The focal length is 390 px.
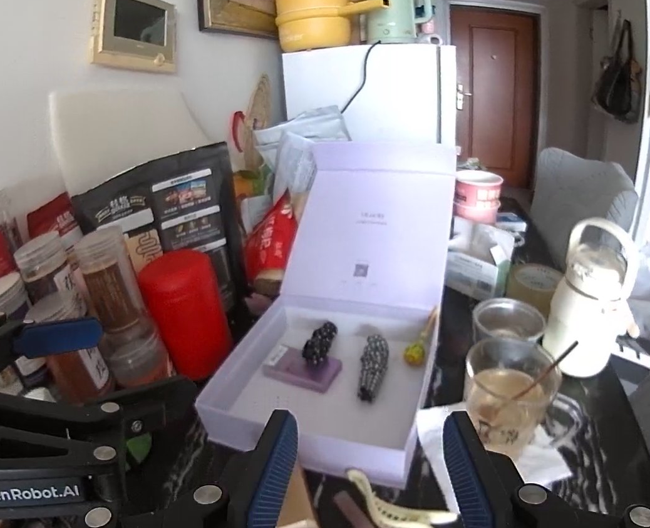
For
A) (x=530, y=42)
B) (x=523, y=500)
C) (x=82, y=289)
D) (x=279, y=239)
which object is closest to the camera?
(x=523, y=500)

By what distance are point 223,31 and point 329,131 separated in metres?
0.459

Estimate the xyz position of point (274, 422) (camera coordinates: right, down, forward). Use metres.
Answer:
(-0.016, 0.046, 0.107)

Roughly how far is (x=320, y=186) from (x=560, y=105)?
3.278 metres

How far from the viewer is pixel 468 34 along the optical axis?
3.216 metres

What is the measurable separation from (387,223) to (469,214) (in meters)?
0.159

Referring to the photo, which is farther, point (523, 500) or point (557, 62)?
point (557, 62)

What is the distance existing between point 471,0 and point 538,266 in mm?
3585

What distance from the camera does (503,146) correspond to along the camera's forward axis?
3.610 m

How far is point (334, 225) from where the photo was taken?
0.569 metres

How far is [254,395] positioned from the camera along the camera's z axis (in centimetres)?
44.4

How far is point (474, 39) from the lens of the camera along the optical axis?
321.7cm

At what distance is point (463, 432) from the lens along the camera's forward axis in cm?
9.6

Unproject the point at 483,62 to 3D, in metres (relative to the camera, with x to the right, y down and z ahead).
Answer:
(1.515, -2.114, 3.299)

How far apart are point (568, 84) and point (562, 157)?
260.0 cm

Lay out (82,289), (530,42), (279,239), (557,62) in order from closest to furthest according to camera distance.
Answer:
(82,289)
(279,239)
(557,62)
(530,42)

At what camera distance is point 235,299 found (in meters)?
0.586

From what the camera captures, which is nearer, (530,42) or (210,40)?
(210,40)

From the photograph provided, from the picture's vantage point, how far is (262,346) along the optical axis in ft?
1.632

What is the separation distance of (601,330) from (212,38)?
99.9 centimetres

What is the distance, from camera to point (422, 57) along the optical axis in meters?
0.979

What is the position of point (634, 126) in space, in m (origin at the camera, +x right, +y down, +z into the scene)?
(1.608, -0.825, 1.489)
